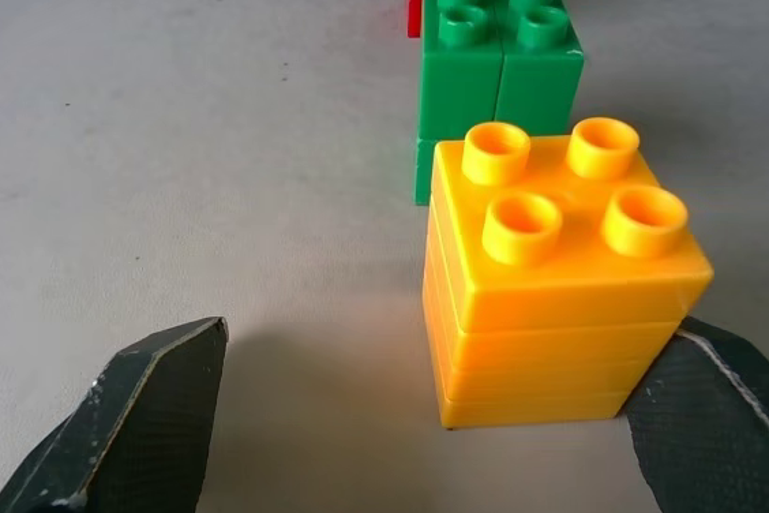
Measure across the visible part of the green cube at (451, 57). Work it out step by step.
Physical size ≈ 1.6 cm
Endpoints: (421, 56), (501, 59)
Apparent size = √((501 - 421)² + (59 - 56)²) = 80 px
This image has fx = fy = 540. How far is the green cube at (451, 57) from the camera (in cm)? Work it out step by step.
Distance from the camera = focal length · physical size / apparent size = 540 · 1.6 / 80 = 10.8 cm
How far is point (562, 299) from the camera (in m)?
0.072
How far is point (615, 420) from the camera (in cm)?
9.7
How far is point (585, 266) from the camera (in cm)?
7.2
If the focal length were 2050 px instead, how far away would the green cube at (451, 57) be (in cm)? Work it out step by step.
Distance from the camera = focal length · physical size / apparent size = 2050 · 1.6 / 80 = 41.0 cm
